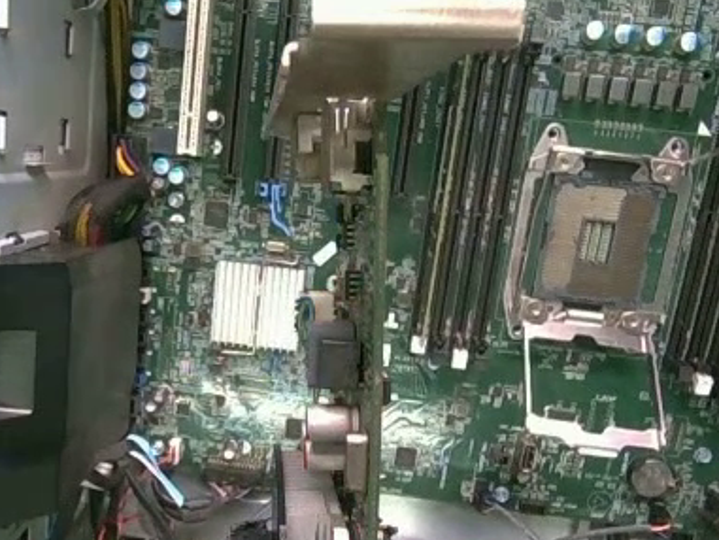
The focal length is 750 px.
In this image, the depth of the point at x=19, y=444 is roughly 246 millimeters.
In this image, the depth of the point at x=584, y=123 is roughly 364 millimeters.
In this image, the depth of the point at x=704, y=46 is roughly 360 millimeters.
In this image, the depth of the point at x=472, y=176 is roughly 364 millimeters.
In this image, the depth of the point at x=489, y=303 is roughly 372 millimeters.
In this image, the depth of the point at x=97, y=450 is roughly 302 millimeters.
